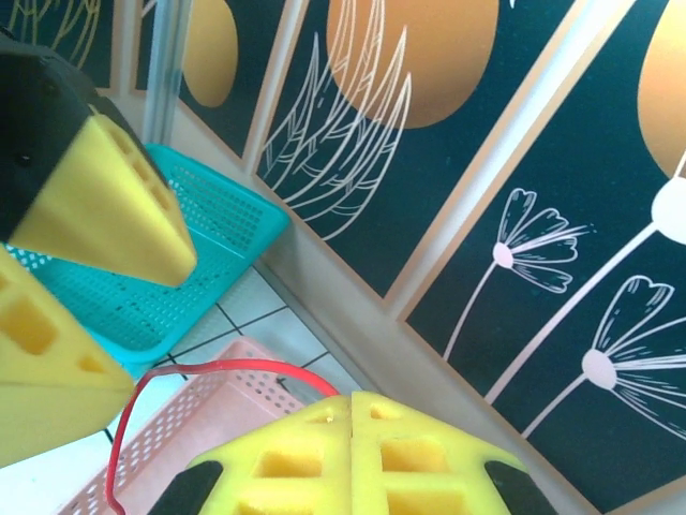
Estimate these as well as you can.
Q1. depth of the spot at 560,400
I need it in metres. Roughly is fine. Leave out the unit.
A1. 0.46

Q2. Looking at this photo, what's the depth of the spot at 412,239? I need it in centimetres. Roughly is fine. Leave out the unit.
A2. 54

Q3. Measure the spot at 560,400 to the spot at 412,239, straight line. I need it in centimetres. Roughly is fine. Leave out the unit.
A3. 25

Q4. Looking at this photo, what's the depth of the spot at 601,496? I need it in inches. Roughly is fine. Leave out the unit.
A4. 18

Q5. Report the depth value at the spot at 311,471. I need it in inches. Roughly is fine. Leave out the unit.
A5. 3

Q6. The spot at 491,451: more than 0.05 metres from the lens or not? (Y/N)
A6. Y

